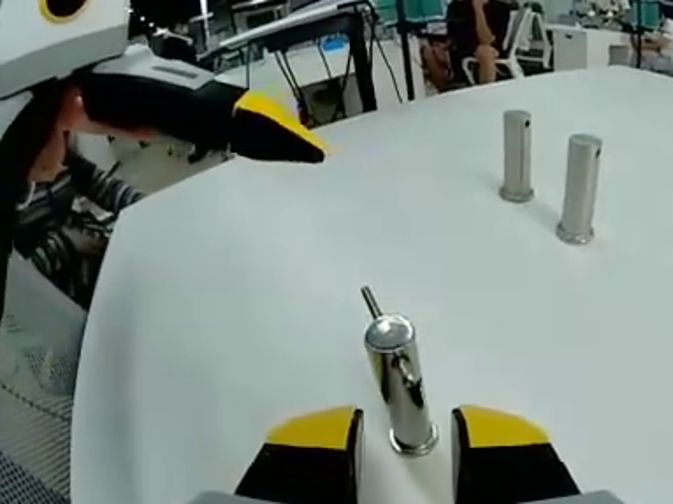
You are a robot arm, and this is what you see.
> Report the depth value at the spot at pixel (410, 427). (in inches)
About 4.4 in
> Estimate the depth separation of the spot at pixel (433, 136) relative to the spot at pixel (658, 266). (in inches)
About 9.3 in
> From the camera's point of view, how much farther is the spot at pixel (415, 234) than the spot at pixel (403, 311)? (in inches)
About 2.2 in
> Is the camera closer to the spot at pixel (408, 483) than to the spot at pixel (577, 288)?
Yep
